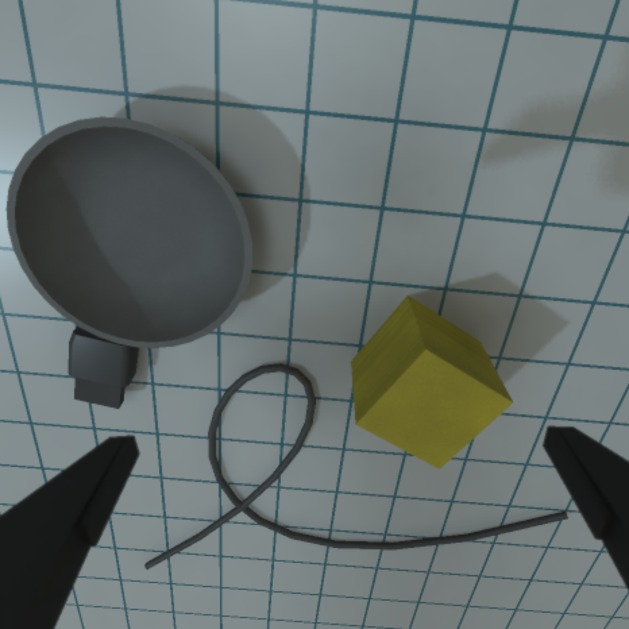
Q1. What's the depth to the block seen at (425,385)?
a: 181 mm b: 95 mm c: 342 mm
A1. a

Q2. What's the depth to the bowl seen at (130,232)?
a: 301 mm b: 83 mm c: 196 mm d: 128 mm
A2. c

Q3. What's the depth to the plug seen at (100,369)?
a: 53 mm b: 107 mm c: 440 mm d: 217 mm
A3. d

